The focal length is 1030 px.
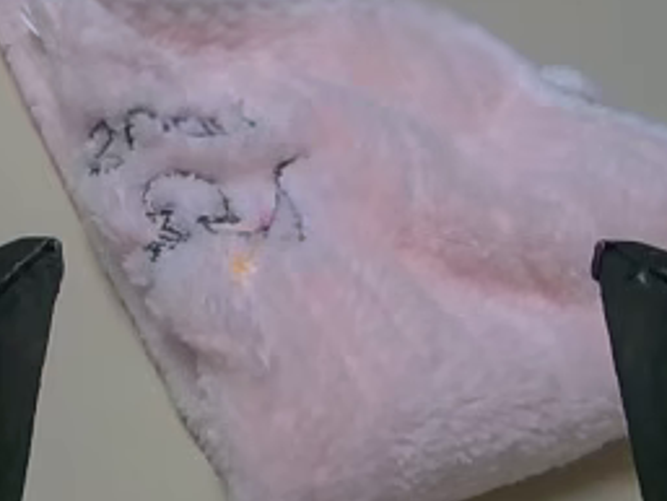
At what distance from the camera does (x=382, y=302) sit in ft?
0.660

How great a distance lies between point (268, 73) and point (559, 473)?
0.377ft

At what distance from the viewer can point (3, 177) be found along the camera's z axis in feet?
0.764

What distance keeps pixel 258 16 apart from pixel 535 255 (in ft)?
0.316

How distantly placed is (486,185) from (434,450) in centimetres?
6.6

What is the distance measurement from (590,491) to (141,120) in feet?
0.390

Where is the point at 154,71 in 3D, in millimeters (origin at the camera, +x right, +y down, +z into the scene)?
(-42, -42, 236)

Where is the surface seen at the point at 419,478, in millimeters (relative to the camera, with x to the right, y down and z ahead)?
(15, 40, 185)

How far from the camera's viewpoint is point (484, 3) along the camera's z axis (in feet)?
1.101

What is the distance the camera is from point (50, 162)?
0.240 meters

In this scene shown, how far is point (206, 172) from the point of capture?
21.8 cm

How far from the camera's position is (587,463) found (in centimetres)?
20.9

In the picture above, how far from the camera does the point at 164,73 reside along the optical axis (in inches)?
9.34

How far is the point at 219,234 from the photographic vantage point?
20.5 cm

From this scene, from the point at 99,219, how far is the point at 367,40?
9.3 cm

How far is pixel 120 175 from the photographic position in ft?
0.707

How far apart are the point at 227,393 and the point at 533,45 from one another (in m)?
0.183

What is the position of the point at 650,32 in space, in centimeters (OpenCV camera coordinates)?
(10.3, -7.1, 34.2)
